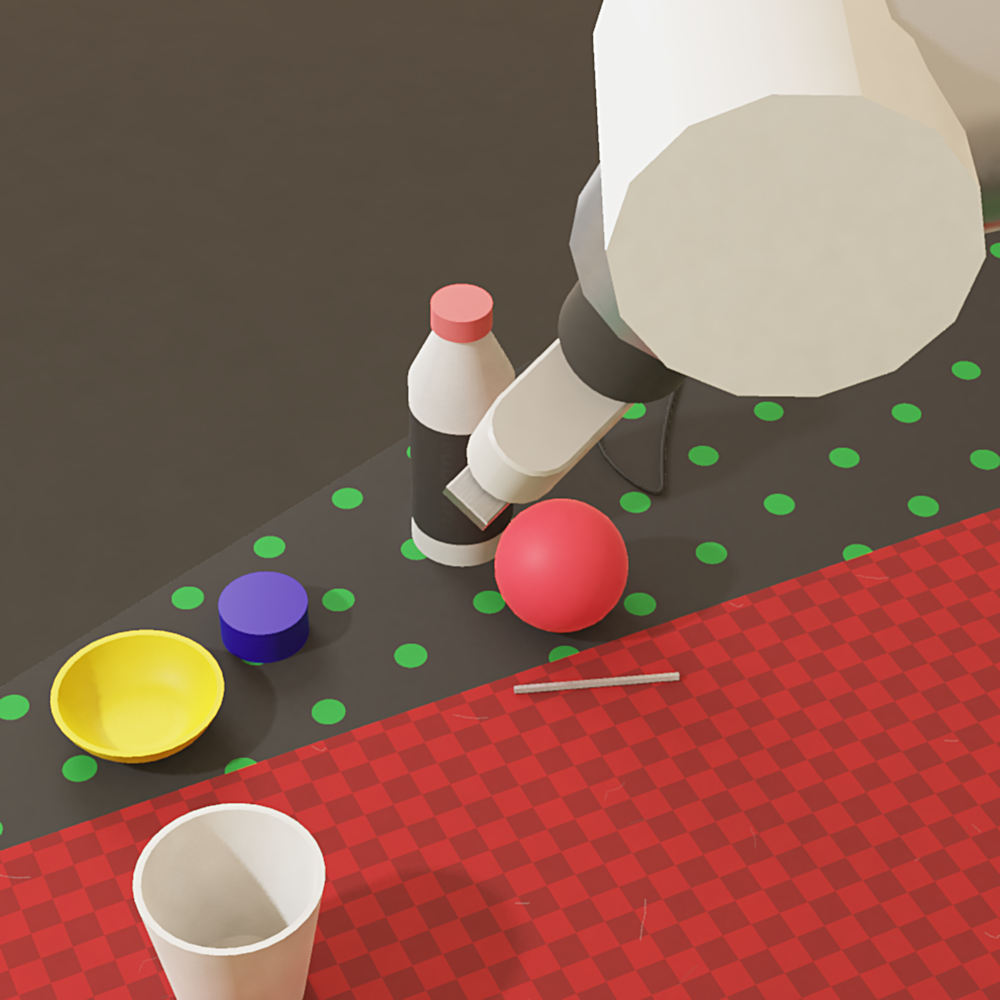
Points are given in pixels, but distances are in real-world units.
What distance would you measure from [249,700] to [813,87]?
660 millimetres

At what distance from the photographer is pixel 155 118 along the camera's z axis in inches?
125.35

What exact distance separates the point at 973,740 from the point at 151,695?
0.40 metres

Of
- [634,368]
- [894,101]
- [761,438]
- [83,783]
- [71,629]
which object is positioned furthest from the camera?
[71,629]

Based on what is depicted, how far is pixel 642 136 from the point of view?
572 millimetres

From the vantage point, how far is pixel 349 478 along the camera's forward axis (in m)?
1.27

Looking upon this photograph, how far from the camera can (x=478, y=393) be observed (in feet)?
3.77

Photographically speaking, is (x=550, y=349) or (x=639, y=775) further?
(x=639, y=775)

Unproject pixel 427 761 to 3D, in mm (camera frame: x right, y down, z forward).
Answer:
(-35, 125, 1121)

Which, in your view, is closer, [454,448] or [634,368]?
[634,368]

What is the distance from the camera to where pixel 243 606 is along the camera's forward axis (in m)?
1.17

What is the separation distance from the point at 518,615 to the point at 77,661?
218mm

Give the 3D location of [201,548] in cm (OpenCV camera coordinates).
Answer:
(-32.6, 5.3, 255.9)

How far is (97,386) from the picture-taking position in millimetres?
2762

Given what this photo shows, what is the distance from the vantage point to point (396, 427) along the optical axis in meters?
2.71

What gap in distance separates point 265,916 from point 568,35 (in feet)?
8.13

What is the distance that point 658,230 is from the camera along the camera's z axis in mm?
575
